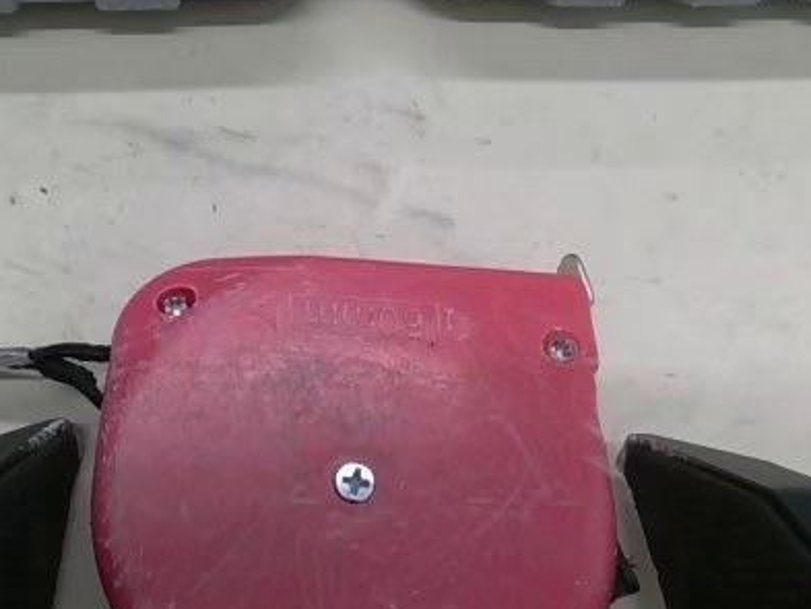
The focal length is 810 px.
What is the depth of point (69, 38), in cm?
12.6
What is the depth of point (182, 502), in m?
0.081
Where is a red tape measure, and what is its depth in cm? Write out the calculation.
Pixel: (355, 517)
Opposite edges: (91, 508), (613, 508)
Apparent size = 613 - 91 = 522 px
Real size ≈ 5.4 cm
Depth = focal length · real size / apparent size = 810 · 5.4 / 522 = 8.4 cm
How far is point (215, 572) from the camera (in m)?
0.078
